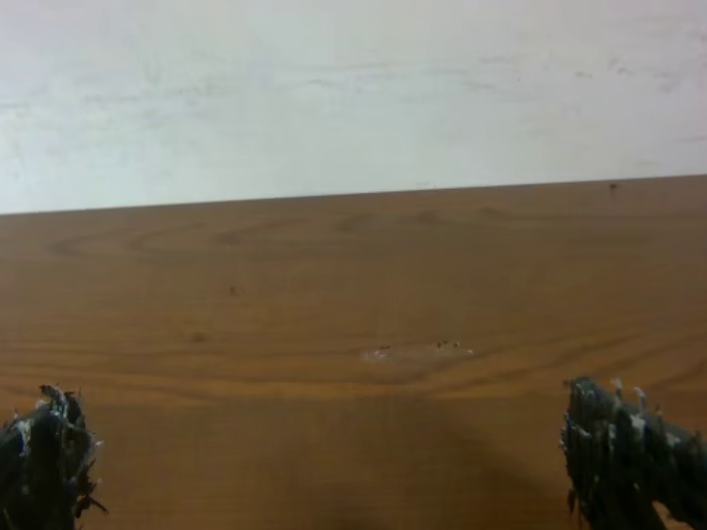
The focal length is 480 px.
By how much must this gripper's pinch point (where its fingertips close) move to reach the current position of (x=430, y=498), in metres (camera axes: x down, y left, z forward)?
(0.090, -0.048, 0.163)

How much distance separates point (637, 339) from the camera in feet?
1.166

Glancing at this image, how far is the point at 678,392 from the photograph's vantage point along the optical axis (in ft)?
1.024

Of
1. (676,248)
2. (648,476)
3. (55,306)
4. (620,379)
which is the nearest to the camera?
(648,476)

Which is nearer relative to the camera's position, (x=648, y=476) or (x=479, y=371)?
(x=648, y=476)

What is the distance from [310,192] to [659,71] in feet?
1.345

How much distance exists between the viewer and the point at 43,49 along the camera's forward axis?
1.645 ft

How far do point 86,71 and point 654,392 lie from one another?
60.9cm

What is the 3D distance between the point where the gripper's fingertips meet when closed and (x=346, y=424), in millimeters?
216

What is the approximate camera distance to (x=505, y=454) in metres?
0.279

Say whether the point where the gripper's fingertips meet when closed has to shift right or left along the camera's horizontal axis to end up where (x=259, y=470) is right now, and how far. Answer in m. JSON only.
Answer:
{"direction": "left", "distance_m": 0.047}

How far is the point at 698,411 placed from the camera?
298 mm

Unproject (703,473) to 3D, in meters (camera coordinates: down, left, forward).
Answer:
(0.028, -0.046, 0.067)

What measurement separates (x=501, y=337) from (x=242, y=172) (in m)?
0.367

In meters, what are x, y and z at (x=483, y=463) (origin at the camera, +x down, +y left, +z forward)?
(0.111, -0.073, 0.274)

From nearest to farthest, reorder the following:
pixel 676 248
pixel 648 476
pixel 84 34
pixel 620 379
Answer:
1. pixel 648 476
2. pixel 620 379
3. pixel 676 248
4. pixel 84 34

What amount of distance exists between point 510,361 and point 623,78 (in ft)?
1.286

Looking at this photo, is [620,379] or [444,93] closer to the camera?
[620,379]

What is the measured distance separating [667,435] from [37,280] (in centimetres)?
53.5

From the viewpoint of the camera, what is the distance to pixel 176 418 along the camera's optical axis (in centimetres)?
30.8

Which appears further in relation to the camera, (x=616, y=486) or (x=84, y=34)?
(x=84, y=34)

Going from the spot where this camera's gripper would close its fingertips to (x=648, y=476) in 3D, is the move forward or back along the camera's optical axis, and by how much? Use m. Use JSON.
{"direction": "back", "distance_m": 0.018}

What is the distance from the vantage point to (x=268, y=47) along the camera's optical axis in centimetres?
51.4

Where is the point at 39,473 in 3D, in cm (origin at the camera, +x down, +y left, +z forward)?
(3.4, 5.1, 7.4)

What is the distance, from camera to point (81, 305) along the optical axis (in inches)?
16.56

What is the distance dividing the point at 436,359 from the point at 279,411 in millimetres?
116

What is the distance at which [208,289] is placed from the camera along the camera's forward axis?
0.436 m
